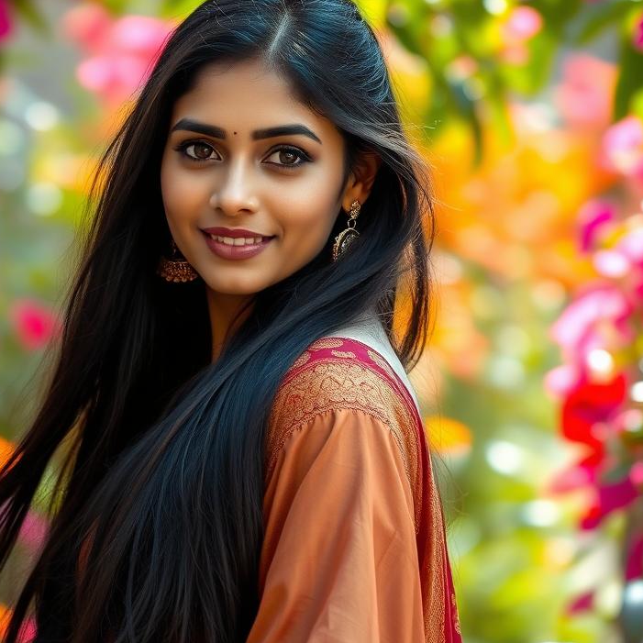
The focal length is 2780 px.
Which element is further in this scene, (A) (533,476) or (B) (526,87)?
(A) (533,476)

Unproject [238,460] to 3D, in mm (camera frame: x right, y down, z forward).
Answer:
(-79, 134, 2667)

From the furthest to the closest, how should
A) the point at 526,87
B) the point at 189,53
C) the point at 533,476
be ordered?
the point at 533,476 > the point at 526,87 > the point at 189,53

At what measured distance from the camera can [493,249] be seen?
8.22 m

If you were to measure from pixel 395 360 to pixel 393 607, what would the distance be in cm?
37

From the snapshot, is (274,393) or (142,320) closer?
(274,393)

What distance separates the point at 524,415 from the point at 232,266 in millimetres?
5386

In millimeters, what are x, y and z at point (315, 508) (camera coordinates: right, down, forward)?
(-6, 168, 2498)

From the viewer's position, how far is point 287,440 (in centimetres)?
261

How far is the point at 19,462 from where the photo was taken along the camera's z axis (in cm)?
338

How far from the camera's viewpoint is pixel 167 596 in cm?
268

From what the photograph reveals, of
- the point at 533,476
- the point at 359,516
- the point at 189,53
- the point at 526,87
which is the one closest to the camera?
the point at 359,516

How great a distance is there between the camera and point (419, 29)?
17.2 ft

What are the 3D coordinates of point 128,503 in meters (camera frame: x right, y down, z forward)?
(-0.19, 0.18, 2.81)

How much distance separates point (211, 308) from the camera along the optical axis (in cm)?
321

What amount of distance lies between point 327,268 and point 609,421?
202cm

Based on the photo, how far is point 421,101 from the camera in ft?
24.8

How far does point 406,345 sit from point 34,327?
13.4 feet

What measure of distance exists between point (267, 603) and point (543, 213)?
5680 millimetres

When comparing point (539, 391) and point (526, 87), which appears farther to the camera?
point (539, 391)

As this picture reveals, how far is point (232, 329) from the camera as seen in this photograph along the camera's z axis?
3.05 m

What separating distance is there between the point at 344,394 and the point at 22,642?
96 centimetres

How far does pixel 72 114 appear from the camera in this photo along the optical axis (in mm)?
10520
